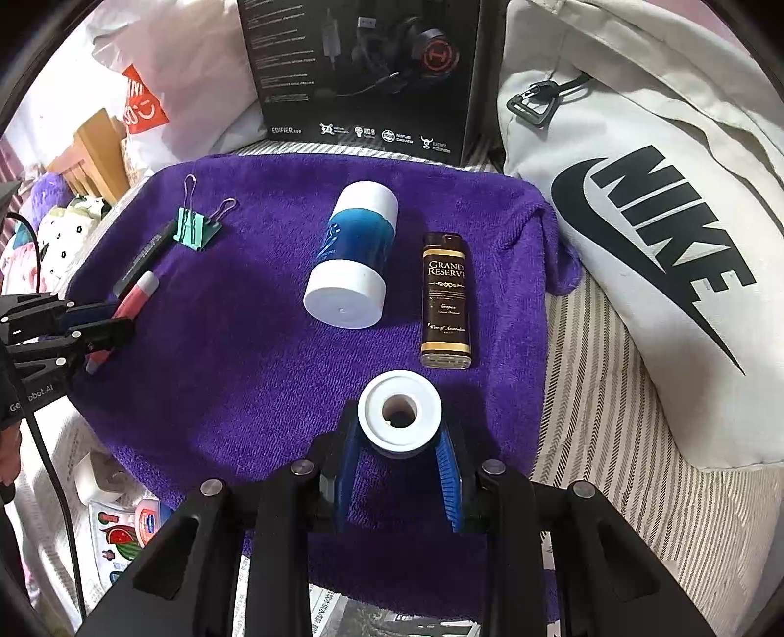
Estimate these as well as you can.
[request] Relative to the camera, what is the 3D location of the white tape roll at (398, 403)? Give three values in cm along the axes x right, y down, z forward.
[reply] 0.0, 2.5, 10.7
